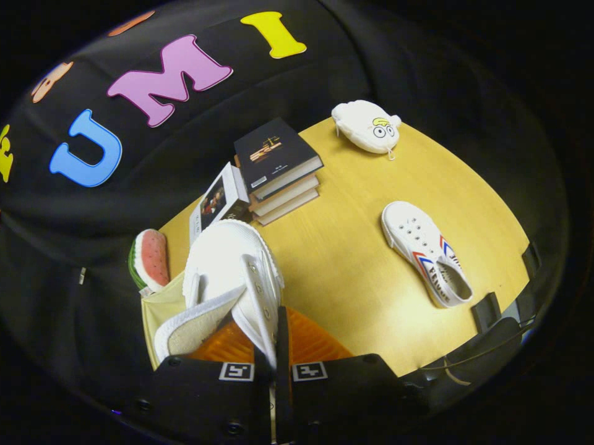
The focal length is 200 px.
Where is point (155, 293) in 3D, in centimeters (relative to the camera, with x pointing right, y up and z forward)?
(-28.3, -16.6, 31.4)

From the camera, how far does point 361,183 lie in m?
0.457

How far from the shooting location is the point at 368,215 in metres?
0.409

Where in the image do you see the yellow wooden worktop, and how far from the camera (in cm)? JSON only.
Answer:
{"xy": [343, 259], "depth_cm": 38.3}

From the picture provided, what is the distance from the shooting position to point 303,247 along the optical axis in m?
0.435

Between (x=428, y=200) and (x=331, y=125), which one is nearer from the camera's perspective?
(x=428, y=200)

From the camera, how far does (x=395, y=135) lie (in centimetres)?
42.0

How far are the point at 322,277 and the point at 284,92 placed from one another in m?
0.743

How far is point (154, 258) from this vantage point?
0.550 m

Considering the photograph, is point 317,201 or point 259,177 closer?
point 259,177

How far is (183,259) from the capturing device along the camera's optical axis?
0.602 metres

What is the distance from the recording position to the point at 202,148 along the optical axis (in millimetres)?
670

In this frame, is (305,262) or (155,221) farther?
(155,221)

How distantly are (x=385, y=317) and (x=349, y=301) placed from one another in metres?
0.076

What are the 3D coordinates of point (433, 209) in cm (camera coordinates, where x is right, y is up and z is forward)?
(28.2, 3.4, 35.0)

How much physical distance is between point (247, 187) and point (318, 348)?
1.264 ft

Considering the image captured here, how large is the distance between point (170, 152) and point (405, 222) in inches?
30.83

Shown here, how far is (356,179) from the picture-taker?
0.469m
